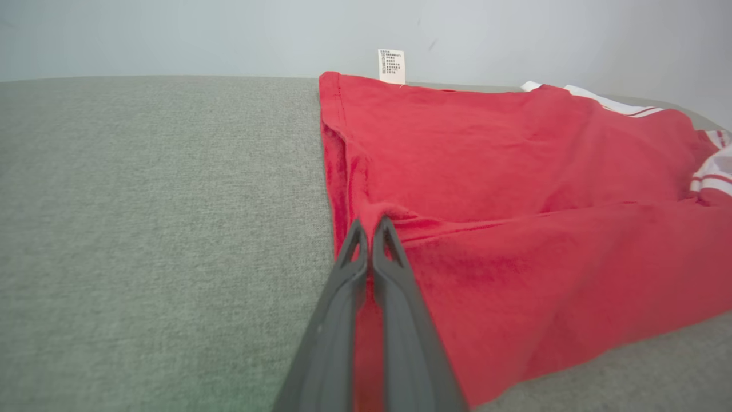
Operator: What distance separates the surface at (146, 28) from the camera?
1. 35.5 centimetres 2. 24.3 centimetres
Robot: 1
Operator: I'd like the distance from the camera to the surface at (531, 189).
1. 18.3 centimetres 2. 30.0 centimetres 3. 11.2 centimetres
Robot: 1
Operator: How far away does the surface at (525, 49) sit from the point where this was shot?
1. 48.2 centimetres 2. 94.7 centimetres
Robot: 1
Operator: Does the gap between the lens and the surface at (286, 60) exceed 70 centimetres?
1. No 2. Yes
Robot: 1
